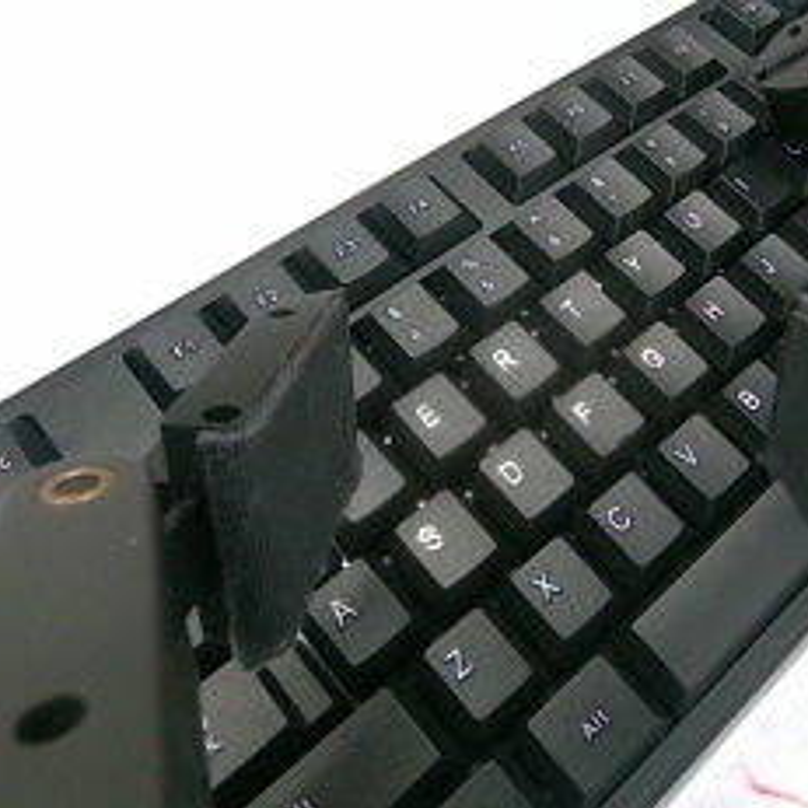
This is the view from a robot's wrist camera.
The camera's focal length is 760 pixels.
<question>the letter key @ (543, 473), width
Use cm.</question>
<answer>1.7 centimetres</answer>
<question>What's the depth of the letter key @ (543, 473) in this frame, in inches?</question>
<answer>5.4 inches</answer>
